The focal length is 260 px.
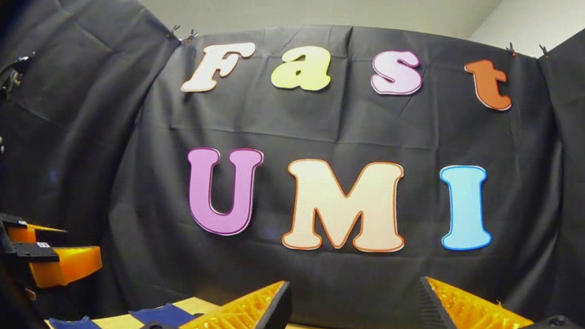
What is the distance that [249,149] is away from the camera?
0.853 meters

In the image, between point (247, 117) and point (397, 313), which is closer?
point (397, 313)

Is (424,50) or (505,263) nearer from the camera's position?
(505,263)

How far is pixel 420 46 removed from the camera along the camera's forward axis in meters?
0.891

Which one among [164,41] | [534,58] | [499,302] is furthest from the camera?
[164,41]

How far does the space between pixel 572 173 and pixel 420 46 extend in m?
0.913

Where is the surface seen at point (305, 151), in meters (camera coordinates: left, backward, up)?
(-0.039, -0.805, 0.045)

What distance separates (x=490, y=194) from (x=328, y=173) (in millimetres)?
542

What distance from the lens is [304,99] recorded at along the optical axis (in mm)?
889

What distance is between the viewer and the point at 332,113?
840 mm

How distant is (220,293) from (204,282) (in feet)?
0.231

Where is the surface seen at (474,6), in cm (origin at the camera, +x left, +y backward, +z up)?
(-141.0, -131.5, 159.5)

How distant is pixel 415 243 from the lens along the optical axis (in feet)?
2.053

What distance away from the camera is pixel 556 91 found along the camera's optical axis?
60.7 cm

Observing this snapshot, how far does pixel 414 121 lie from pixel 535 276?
0.830 metres

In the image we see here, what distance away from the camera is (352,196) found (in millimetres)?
711

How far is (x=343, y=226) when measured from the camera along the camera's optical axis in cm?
68.5

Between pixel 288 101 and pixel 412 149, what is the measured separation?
18.83 inches

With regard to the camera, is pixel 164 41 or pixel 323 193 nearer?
pixel 323 193

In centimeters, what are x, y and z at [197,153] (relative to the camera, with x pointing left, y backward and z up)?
(35.7, -89.4, 4.7)

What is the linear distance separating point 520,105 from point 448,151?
48.1cm

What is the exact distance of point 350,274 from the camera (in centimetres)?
64.0

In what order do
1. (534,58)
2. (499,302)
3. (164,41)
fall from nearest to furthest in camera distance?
(499,302), (534,58), (164,41)
